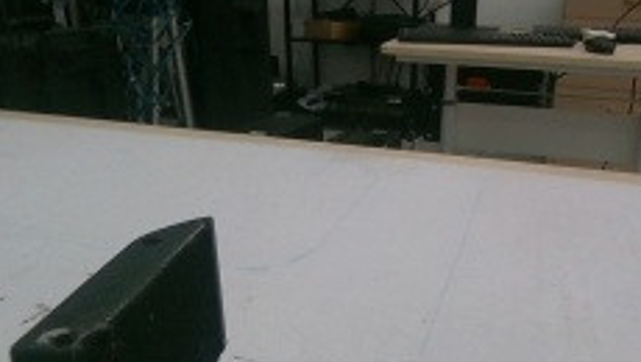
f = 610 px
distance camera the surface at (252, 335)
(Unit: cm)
24.1 centimeters
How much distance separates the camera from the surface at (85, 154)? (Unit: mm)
485 millimeters
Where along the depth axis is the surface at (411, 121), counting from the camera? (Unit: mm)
2694 millimeters
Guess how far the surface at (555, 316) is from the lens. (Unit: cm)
24.3 centimeters
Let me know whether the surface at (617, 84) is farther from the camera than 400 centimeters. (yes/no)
no
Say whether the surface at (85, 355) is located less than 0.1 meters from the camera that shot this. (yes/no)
yes
